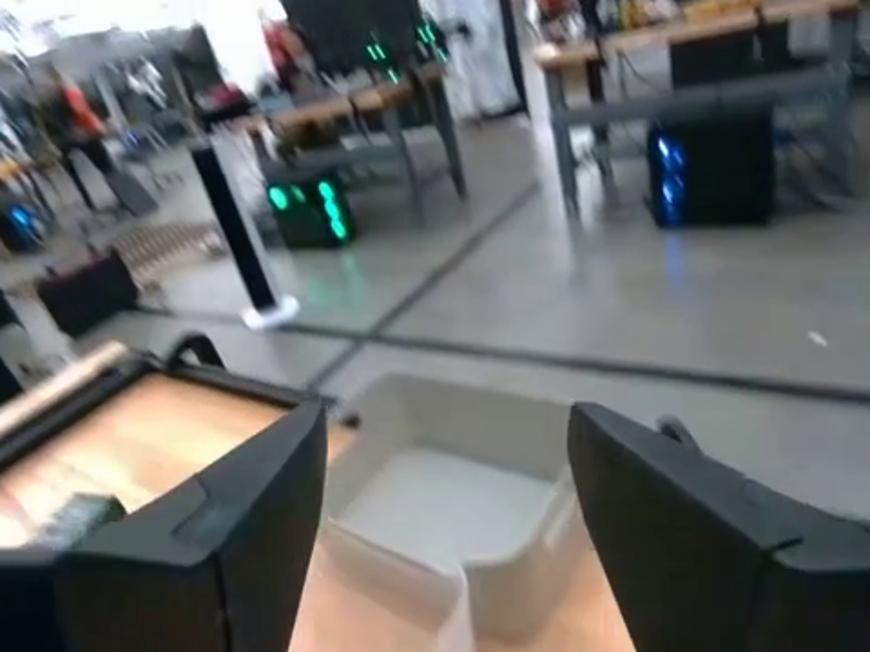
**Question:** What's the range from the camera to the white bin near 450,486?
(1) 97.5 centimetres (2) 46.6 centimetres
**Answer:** 2

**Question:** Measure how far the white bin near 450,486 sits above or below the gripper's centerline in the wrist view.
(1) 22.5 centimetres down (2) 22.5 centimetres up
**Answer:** 1

